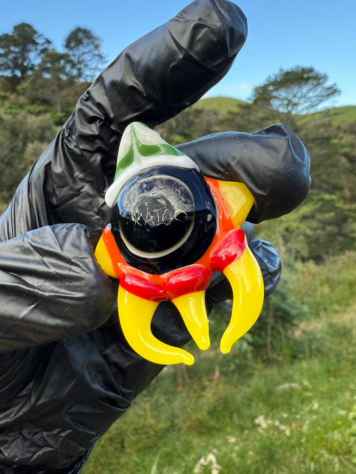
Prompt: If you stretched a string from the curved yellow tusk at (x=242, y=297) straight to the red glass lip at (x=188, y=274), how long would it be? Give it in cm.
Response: Approximately 1.5 cm

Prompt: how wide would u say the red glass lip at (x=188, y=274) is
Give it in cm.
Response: Approximately 3.4 cm

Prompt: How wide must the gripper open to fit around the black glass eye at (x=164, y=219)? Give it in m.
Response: Approximately 0.026 m

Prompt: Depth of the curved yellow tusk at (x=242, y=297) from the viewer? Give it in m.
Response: Approximately 0.170 m

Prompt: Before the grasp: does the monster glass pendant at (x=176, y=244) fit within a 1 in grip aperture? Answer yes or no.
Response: No

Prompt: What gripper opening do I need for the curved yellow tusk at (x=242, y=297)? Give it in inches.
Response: Approximately 0.3 in

